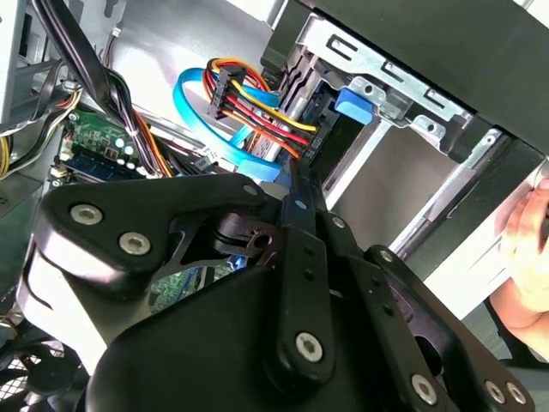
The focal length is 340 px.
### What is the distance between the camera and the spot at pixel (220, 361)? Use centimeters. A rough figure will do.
About 6 cm

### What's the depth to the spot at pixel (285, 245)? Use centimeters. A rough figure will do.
About 9 cm

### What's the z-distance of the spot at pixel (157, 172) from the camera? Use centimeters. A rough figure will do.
About 28 cm

